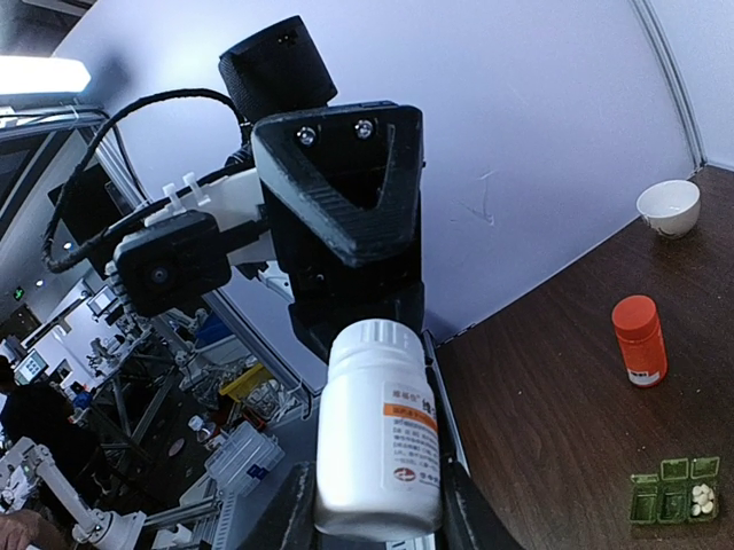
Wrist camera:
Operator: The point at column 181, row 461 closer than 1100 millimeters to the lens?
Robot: No
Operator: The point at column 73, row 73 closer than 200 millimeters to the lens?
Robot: No
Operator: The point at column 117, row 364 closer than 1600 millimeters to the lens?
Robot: No
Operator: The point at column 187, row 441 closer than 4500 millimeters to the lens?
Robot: Yes
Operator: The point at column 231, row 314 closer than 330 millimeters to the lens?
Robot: No
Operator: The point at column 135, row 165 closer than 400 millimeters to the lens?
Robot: No
